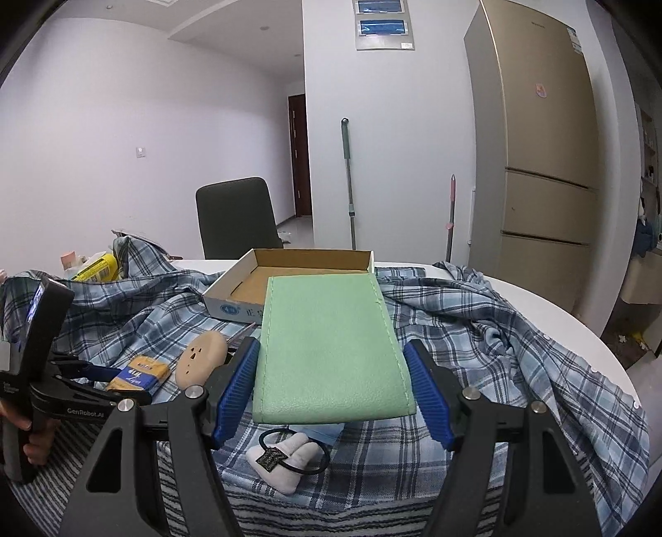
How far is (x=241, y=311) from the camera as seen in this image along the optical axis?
339 mm

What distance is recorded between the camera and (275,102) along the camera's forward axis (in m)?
3.218

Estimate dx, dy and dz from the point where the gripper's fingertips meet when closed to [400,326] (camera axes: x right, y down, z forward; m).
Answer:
(0.095, 0.031, 0.201)

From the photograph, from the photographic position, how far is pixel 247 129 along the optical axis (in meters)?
2.716

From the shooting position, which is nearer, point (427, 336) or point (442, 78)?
point (427, 336)

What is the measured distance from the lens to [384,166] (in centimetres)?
129.5

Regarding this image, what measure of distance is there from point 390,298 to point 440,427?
334 mm

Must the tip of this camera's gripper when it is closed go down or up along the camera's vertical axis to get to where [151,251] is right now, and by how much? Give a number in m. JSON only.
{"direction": "up", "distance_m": 0.084}

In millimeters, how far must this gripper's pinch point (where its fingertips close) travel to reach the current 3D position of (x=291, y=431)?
121

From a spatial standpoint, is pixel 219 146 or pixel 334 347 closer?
pixel 334 347

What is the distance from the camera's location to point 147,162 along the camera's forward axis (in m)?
1.462

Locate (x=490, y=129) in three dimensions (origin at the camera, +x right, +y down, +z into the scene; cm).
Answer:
(70.9, -64.7, 81.3)

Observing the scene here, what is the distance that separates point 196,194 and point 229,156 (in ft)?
5.995

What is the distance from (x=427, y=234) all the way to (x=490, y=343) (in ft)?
4.090

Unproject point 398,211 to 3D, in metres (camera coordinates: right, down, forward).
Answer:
(0.394, -0.368, 1.379)

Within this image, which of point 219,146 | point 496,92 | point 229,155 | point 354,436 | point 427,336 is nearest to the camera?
point 354,436

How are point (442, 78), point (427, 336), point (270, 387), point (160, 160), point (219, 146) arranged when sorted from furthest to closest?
point (219, 146) > point (160, 160) > point (442, 78) > point (427, 336) > point (270, 387)

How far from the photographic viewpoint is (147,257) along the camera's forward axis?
1.280ft

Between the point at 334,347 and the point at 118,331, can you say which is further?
the point at 118,331

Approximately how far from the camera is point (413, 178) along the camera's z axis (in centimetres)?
127.9

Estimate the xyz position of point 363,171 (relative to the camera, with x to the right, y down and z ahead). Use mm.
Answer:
(189, -589, 1338)

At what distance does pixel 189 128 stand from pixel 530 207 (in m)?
2.596

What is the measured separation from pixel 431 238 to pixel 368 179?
19.59 inches

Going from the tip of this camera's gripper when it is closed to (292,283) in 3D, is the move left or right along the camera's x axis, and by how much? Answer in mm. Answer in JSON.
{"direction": "left", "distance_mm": 23}

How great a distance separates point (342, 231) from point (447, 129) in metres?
0.873

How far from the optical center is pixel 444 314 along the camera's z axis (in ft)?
1.064

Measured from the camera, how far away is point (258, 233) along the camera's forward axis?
1208 mm
